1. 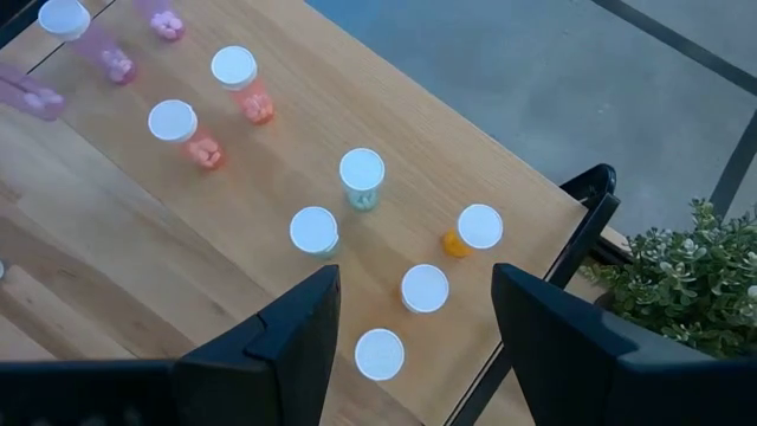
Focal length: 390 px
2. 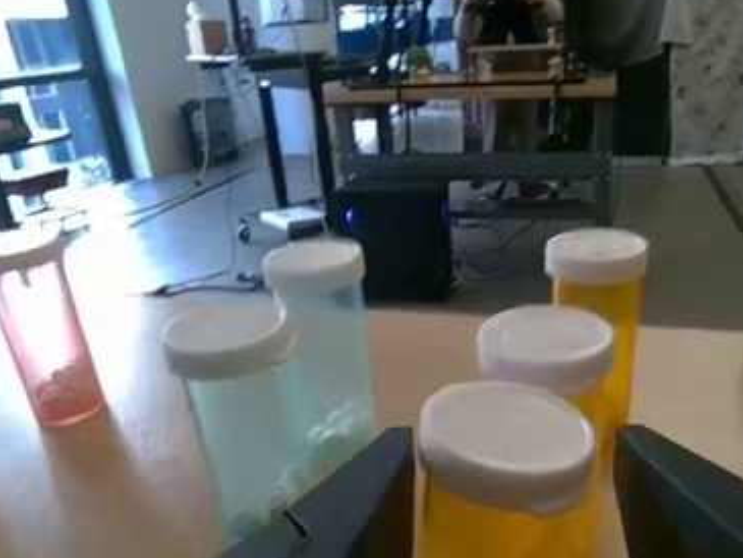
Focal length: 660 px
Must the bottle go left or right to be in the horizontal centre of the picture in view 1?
right
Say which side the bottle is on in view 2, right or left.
left
